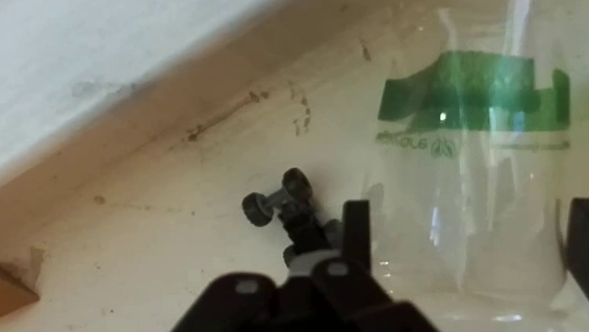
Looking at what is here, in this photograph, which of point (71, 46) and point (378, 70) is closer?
point (71, 46)

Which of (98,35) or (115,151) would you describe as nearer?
(98,35)

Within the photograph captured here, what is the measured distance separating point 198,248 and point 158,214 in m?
0.021

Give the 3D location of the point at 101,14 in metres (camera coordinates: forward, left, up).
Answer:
(0.155, 0.049, 0.039)

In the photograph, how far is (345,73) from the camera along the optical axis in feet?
0.706

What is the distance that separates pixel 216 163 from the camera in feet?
0.766

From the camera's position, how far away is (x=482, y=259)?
17.5 cm

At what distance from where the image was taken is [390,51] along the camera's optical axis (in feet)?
0.688

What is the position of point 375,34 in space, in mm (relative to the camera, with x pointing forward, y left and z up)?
(210, -30, 49)

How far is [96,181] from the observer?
24.7cm

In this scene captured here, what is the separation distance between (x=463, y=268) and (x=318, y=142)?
0.249 feet

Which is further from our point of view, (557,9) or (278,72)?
(278,72)

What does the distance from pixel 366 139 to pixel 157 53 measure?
92 millimetres

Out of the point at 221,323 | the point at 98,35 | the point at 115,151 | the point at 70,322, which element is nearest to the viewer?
the point at 221,323

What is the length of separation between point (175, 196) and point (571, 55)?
161 millimetres

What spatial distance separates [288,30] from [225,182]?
0.065m

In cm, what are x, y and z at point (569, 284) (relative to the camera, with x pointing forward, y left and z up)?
(21.0, -10.5, -4.5)

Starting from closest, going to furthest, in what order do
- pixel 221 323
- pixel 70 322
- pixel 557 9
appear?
pixel 221 323, pixel 557 9, pixel 70 322

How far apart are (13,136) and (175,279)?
10.0 centimetres

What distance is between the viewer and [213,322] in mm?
107

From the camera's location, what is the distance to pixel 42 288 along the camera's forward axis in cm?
26.2

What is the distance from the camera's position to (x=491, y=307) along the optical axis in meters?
0.175

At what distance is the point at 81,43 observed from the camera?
158mm
